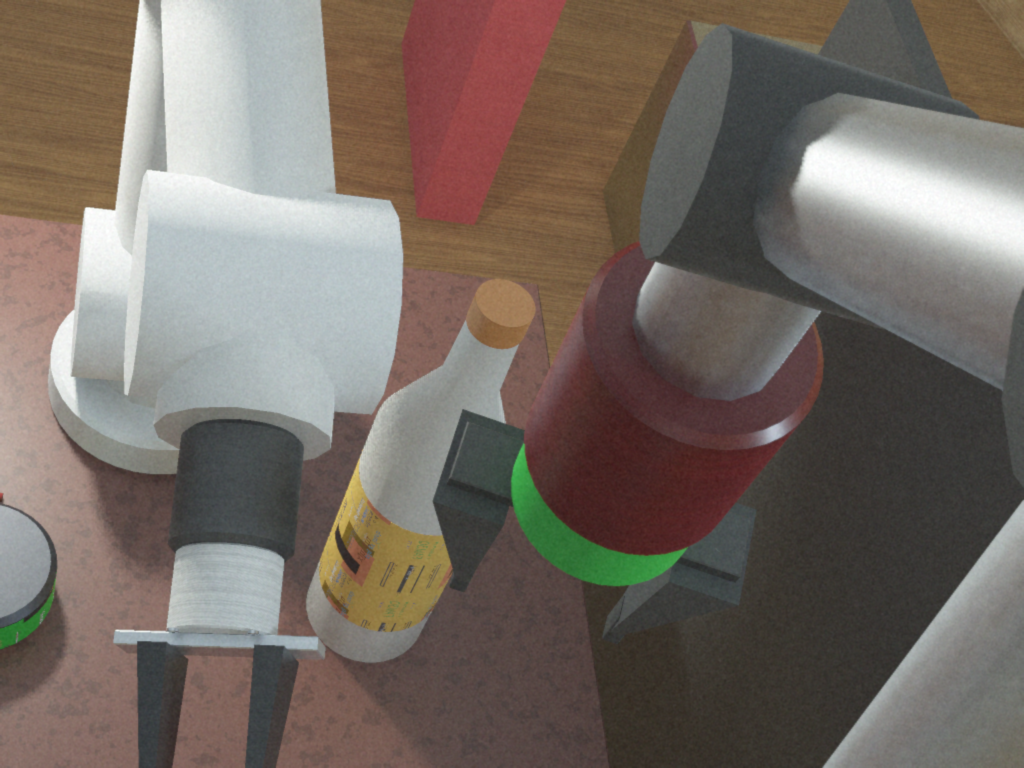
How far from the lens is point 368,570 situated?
0.825 meters

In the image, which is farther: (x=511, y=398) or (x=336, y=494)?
(x=511, y=398)

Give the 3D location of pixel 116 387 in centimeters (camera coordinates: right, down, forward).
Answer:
(-24.9, 0.2, 92.0)

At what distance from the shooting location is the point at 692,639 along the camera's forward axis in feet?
3.594

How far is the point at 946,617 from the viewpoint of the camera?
0.741ft

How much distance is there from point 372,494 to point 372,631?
122 mm

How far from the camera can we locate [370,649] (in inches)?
34.92

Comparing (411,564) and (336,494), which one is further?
(336,494)

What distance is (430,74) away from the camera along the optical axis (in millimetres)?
2167

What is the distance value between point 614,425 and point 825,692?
21.93 inches

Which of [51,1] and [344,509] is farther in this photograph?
[51,1]

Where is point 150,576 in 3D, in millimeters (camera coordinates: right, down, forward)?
(-221, 118, 891)

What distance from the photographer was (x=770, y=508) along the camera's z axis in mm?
1000

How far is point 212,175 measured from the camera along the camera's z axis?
665mm

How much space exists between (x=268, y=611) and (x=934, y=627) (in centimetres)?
43.2

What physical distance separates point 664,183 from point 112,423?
2.051 ft

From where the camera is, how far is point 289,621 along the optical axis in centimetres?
90.1
